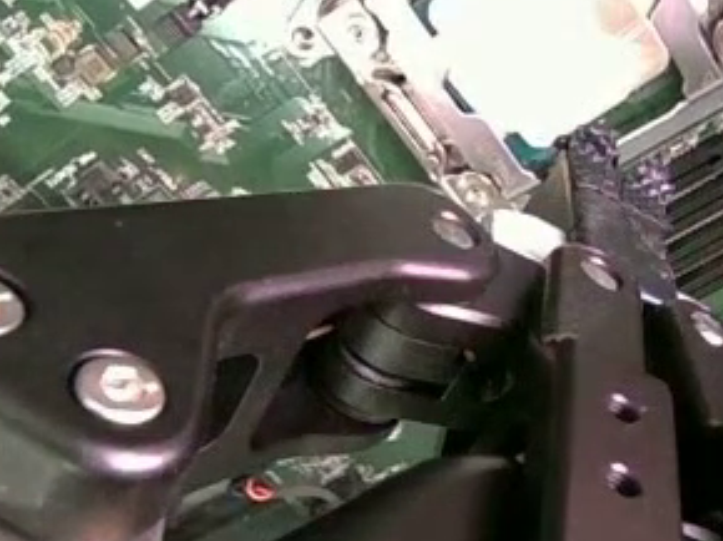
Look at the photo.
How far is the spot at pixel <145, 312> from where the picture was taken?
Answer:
8.4 centimeters
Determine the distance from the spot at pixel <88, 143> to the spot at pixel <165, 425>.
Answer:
18.6 centimeters
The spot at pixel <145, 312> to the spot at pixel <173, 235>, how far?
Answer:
1.2 centimeters
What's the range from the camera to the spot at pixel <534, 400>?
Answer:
9.4 centimeters
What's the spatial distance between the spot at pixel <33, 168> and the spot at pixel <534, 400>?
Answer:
19.1 centimeters
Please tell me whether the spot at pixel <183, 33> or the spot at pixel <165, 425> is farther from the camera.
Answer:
the spot at pixel <183, 33>
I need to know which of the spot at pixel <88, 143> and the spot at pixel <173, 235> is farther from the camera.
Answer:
the spot at pixel <88, 143>
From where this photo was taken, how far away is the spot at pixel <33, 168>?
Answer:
25.5 centimeters
